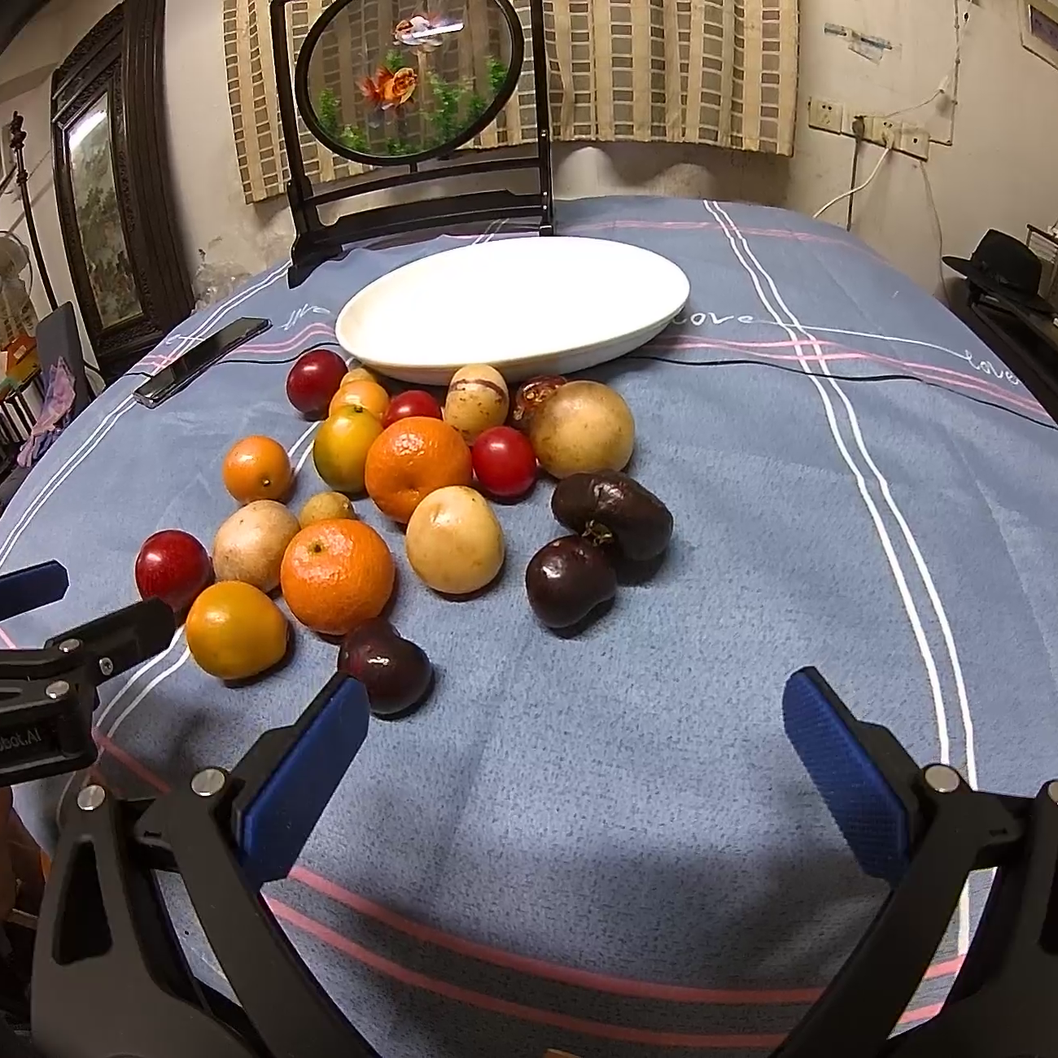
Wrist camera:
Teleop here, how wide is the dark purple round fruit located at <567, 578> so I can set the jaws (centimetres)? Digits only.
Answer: 3
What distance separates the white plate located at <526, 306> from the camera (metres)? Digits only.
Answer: 0.36
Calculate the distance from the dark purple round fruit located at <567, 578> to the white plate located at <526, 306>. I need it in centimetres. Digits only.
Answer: 27
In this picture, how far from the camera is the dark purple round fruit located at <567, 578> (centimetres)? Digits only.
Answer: 16
